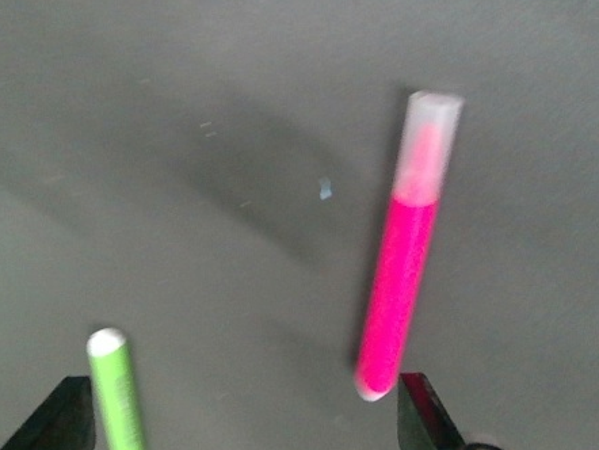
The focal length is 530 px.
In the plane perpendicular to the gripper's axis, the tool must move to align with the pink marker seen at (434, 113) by 2.4 inches right and 3.7 inches up.
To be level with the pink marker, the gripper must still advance 0.5 inches.
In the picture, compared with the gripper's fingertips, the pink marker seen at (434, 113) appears higher.
